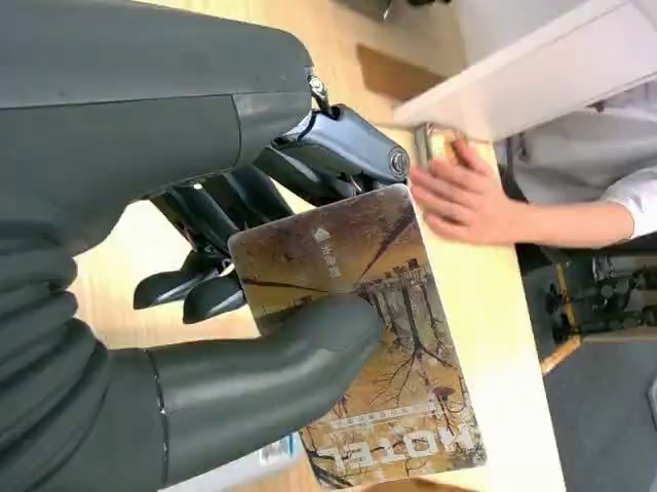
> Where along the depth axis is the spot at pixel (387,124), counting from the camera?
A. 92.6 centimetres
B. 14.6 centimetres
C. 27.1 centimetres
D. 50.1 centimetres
D.
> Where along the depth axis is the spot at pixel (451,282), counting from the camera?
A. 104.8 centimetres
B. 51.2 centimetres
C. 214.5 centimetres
B.
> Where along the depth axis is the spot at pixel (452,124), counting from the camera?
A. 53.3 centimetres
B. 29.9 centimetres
A.
